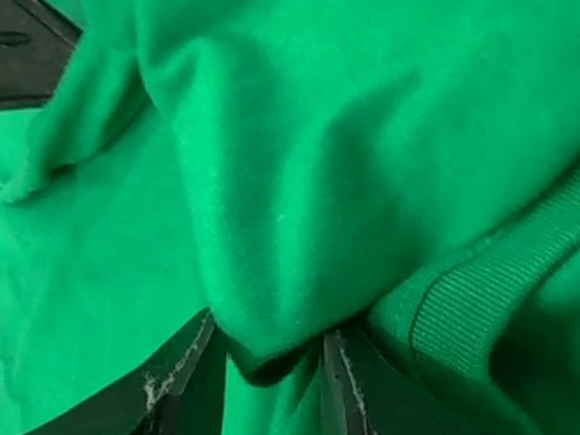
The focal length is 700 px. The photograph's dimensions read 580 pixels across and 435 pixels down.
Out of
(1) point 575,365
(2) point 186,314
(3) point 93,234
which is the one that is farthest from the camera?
(3) point 93,234

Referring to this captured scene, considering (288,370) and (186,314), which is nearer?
(288,370)

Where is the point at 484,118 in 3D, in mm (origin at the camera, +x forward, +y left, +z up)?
(125, -35, 18)

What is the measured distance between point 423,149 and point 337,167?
17mm

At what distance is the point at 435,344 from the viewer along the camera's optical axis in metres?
0.120

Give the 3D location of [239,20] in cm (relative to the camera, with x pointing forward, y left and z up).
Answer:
(17.0, 1.2, 4.8)

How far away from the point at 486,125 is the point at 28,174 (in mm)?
221

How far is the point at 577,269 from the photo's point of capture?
0.110m

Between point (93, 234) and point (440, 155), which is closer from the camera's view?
point (440, 155)

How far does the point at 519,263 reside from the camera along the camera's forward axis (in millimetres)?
115

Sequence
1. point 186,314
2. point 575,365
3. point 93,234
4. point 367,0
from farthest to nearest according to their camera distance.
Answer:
point 93,234 > point 186,314 > point 367,0 > point 575,365

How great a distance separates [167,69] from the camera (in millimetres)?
181

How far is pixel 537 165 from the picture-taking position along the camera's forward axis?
11.6cm

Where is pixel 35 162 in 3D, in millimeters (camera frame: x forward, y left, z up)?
(279, 102, 22)

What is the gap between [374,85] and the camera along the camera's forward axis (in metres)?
0.144

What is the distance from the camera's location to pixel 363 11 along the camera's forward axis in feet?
0.483

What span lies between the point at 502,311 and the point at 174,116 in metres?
0.103

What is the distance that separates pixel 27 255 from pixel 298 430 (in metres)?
0.228

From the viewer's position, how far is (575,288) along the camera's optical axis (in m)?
0.110

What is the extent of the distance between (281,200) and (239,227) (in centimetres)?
1.0

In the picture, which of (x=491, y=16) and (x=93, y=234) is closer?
(x=491, y=16)

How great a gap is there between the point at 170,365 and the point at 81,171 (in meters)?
0.193

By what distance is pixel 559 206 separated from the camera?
11.5cm
